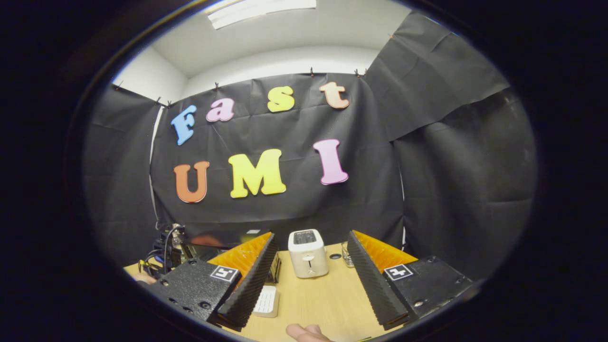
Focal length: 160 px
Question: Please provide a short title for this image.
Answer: Gripper View of a Tabletop Workspace

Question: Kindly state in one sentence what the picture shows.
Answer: The picture shows a gripper's view of a white toaster on a wooden table, before a black curtain bearing colourful letters.

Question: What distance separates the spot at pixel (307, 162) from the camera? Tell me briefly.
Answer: Roughly 92.2 centimetres.

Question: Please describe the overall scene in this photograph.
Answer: A circular wide-angle view shows a light wooden table with a white toaster on it, framed by two black and orange gripper jaws. Black fabric hangs behind the table, decorated with large colourful letters reading "Fast UMI". Part of a person's hand is visible at the bottom edge, and a bright light is set in the pale ceiling.

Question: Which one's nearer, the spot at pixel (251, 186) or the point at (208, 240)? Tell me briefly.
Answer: Going with the point at (208, 240).

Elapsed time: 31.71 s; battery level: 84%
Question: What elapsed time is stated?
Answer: 31.71 s

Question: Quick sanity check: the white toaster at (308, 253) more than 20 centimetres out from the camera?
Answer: yes

